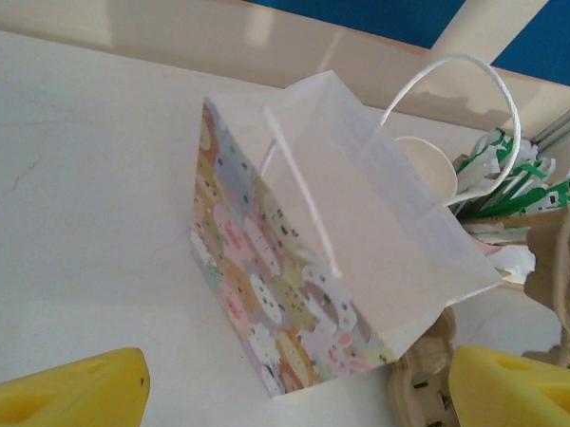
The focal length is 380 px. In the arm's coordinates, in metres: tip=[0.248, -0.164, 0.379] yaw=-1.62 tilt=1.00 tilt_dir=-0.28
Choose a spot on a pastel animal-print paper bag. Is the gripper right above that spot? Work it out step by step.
Pastel animal-print paper bag: at (302, 286)
Going straight down, the gripper lands at: (189, 419)
Offset right in the image ≈ 0.048 m
Offset up in the image ≈ 0.073 m
Image right, in the arm's axes = (cos(yaw), sin(yaw)) = (cos(-1.62), sin(-1.62)) = (-0.049, -0.999)
Image up, in the arm's axes = (-sin(yaw), cos(yaw)) = (0.999, -0.049)
Move = offset right × image right + offset up × image up = 0.048 × (-0.049, -0.999) + 0.073 × (0.999, -0.049) = (0.071, -0.052) m
Goal = tip + move = (0.248, -0.164) + (0.071, -0.052) = (0.319, -0.216) m
Length of the move = √(0.071² + (-0.052)²) = 0.088 m
Lined up (within 0.02 m)? 0.088 ≥ 0.02, so no
